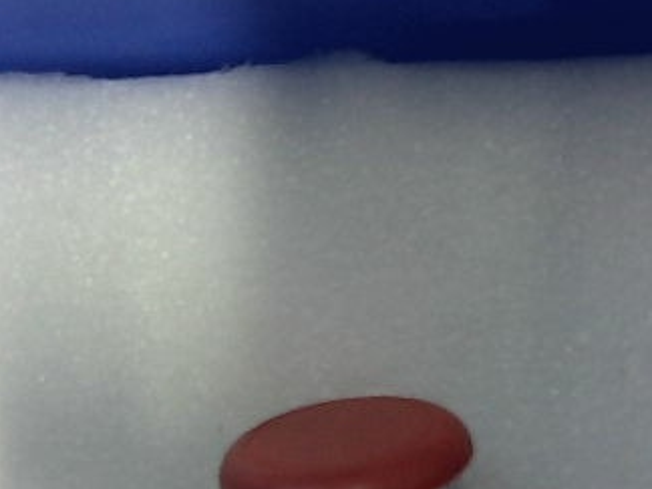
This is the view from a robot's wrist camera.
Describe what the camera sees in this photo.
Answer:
A smooth, rounded red object that looks like a button sits at the bottom edge, partly cut off. Behind it is a pale grey, slightly speckled surface that is brighter on the left. A deep blue band runs across the top.
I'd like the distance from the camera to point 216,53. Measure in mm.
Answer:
159
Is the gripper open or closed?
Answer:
I can't tell, because no gripper fingers are visible in the photo.
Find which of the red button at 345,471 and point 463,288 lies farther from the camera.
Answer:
point 463,288
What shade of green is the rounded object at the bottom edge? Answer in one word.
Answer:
Red
